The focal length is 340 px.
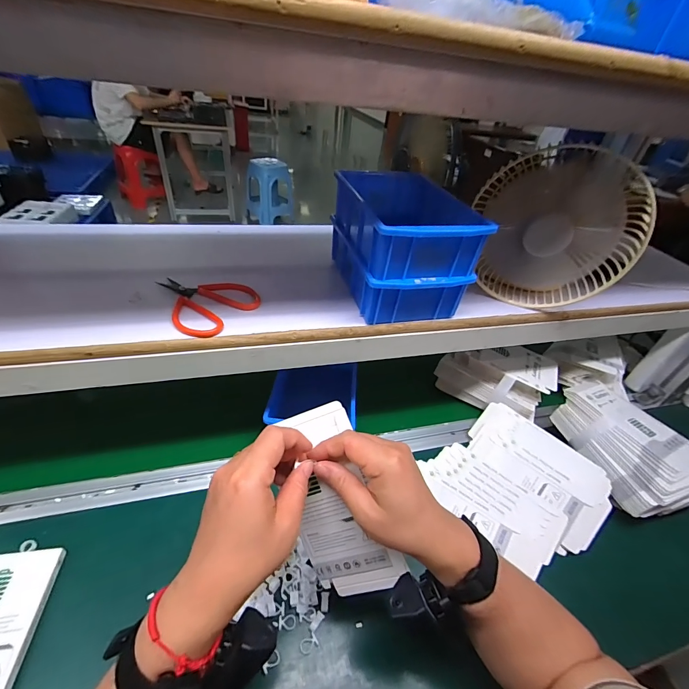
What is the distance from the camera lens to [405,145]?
106.6cm

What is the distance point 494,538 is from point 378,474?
285 mm

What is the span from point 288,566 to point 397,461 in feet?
0.777

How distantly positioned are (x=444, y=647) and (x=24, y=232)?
788 millimetres

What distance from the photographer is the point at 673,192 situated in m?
1.946

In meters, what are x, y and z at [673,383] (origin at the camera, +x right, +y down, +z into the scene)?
(0.638, 0.075, 0.668)

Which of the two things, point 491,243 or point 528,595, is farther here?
point 491,243

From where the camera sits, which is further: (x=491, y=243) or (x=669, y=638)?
(x=669, y=638)

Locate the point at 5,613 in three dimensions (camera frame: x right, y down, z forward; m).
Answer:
(-0.335, 0.266, 0.341)

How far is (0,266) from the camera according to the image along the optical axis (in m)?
0.505

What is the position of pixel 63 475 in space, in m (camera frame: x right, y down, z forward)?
(-0.575, 0.268, 0.706)

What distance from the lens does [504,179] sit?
0.436 m

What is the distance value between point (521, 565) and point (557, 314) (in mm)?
336

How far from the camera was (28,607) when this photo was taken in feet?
1.133

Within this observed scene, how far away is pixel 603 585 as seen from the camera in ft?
3.439

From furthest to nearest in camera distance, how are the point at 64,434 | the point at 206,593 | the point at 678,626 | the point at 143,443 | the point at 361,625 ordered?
the point at 678,626 → the point at 143,443 → the point at 64,434 → the point at 361,625 → the point at 206,593

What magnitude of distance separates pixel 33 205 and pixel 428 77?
2810 mm

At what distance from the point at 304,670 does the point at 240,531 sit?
23.5 centimetres

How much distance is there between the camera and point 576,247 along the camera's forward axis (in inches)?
18.64

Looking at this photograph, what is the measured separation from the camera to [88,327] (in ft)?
1.999

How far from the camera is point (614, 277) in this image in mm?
425

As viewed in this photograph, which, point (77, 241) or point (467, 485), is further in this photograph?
point (77, 241)

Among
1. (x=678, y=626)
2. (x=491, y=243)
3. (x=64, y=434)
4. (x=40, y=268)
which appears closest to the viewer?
(x=491, y=243)
